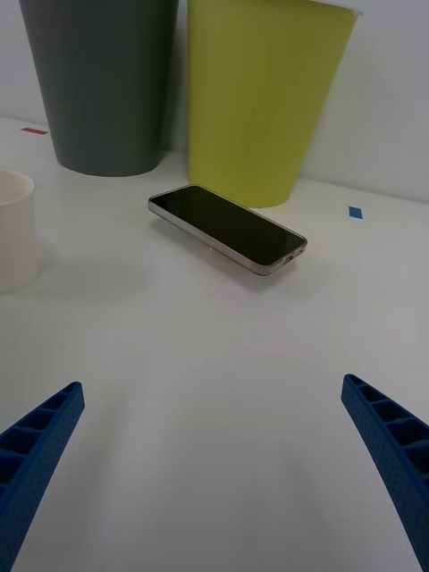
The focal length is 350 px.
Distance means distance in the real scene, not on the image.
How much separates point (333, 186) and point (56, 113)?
1.437 feet

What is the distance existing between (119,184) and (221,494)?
16.43 inches

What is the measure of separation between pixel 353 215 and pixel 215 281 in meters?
0.280

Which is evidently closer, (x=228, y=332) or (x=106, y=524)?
(x=106, y=524)

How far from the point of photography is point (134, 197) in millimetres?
463

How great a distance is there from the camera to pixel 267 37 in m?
0.349

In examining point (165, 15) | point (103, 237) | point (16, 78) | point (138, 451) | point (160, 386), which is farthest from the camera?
point (16, 78)

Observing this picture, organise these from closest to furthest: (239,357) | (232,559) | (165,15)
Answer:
1. (232,559)
2. (239,357)
3. (165,15)

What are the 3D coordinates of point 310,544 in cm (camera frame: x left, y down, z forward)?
(-5.0, 13.2, 17.8)

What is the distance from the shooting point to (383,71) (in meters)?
0.490

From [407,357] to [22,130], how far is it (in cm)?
68.2

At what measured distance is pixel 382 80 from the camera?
498 mm

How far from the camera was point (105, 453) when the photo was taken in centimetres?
20.0

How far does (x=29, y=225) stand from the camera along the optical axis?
282mm

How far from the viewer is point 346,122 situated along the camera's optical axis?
0.543 metres

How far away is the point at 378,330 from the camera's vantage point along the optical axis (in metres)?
0.317

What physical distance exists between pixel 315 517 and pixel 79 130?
485mm

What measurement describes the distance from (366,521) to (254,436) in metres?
0.074

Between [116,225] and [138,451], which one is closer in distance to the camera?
[138,451]

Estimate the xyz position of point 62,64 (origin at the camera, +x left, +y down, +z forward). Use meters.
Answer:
(0.176, -0.259, 0.404)

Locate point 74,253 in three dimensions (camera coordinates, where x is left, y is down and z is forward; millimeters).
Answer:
(138, -33, 349)

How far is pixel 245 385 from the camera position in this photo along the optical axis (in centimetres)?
25.1

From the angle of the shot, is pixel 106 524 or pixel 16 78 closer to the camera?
pixel 106 524
